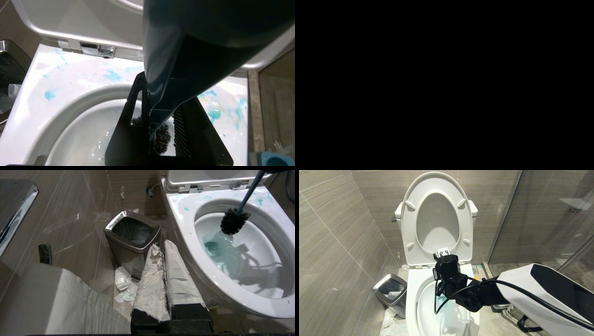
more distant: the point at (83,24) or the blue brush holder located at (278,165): The blue brush holder located at (278,165).
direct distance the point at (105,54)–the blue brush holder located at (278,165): 59.4 cm.
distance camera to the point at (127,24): 24.3 cm.
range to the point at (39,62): 29.7 cm.
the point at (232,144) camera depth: 27.2 cm.
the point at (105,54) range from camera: 30.6 cm.
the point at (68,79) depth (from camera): 29.1 cm.
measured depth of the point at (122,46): 28.6 cm.
